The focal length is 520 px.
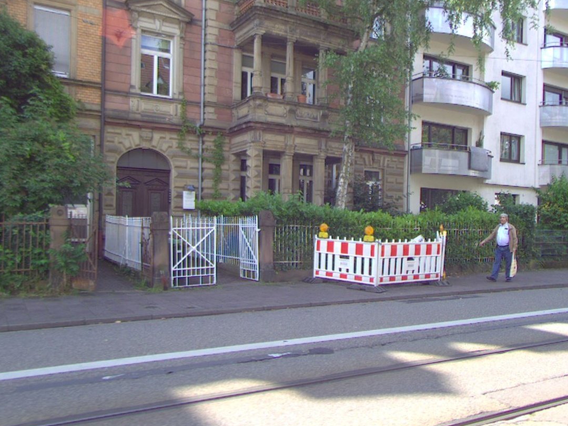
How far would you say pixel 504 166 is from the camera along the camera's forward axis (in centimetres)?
2540

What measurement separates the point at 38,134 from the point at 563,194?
17.5 m

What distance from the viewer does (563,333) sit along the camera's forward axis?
716 centimetres

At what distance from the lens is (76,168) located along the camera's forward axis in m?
11.8

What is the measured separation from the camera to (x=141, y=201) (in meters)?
17.0

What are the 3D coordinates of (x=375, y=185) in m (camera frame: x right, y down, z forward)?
(3.34, -0.96, 18.83)

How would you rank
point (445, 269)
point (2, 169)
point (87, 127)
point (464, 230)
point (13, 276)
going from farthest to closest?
point (464, 230)
point (445, 269)
point (87, 127)
point (2, 169)
point (13, 276)

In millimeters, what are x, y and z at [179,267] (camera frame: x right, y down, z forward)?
(-2264, 1134, 11201)

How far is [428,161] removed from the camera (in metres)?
21.9

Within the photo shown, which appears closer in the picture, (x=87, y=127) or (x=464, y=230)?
(x=87, y=127)

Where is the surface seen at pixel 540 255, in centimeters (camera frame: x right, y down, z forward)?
(904, 143, 1818)

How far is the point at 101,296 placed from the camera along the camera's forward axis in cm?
915

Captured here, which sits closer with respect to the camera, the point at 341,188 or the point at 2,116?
the point at 2,116

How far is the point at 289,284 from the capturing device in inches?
447

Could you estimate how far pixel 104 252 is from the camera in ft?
50.8

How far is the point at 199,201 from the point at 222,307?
738cm

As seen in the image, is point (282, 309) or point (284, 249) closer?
point (282, 309)

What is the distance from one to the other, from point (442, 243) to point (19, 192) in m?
11.4

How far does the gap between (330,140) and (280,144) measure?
206 centimetres

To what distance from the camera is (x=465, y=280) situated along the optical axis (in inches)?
510

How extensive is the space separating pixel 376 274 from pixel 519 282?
413 cm

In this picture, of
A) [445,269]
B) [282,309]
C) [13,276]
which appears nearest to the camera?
[282,309]

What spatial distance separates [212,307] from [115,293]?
80.0 inches
